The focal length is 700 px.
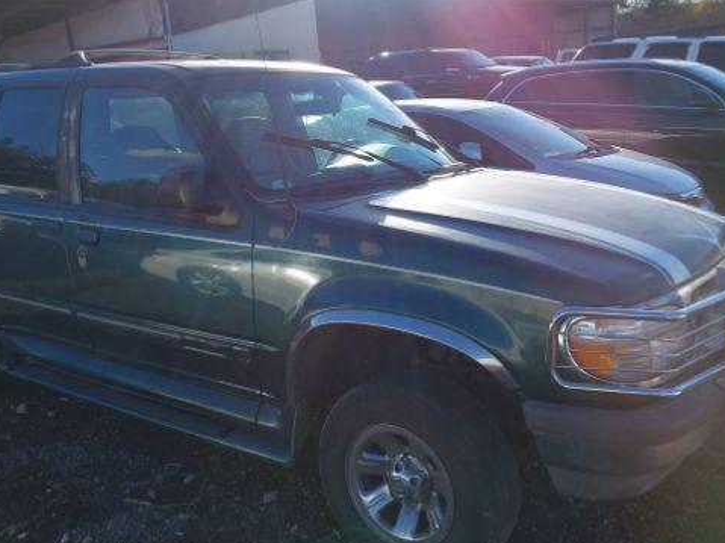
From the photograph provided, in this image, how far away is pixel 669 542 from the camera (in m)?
2.90

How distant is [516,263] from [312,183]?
1051mm

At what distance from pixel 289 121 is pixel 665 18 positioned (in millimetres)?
68060

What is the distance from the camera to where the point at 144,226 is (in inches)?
123

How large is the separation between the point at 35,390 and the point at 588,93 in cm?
728

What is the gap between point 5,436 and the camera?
396 cm

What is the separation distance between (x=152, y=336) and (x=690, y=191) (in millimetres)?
4815

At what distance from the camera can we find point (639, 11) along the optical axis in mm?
69428

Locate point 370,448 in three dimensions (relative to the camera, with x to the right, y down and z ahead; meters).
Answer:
(0.03, 0.69, 2.74)

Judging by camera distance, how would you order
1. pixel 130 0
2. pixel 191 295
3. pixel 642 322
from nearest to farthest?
pixel 642 322 → pixel 191 295 → pixel 130 0

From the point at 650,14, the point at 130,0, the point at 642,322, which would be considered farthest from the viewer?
the point at 650,14

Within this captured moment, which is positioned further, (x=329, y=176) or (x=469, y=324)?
(x=329, y=176)

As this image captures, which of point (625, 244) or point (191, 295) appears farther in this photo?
point (191, 295)

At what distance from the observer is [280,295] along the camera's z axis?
2757mm

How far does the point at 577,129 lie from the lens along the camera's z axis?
8883 millimetres

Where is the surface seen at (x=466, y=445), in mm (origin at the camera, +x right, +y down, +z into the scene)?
(360, 603, 2440)

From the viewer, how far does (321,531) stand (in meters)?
3.04

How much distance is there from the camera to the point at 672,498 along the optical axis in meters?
3.17

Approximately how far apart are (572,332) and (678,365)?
403 mm

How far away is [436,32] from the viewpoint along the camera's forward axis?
1262 inches

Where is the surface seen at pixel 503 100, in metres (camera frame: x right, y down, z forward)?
(1.82, -2.22, 9.09)

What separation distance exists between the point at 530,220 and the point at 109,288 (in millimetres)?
2000

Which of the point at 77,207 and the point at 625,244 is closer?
the point at 625,244
